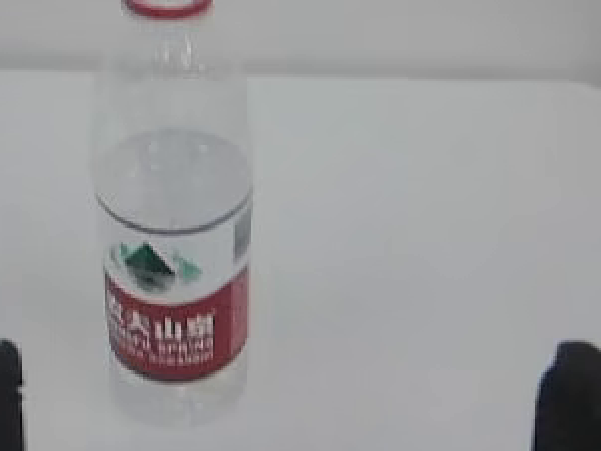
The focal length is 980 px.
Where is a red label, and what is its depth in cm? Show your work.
Position in the image: (183, 341)
Edge pixels: (109, 329), (245, 323)
Span in pixels = sqrt((245 - 109)**2 + (329 - 323)**2) = 136 px
Real span ~ 5.7 cm
Depth = focal length * real span / span in pixels = 980 * 5.7 / 136 = 41.1 cm
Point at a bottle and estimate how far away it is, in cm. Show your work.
Position in the image: (169, 129)
Edge pixels: (95, 182), (252, 182)
Span in pixels = 252 - 95 = 157 px
Real span ~ 5.8 cm
Depth = focal length * real span / span in pixels = 980 * 5.8 / 157 = 36.2 cm
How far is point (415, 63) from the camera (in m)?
0.665
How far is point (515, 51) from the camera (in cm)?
65.9
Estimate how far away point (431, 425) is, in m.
0.439
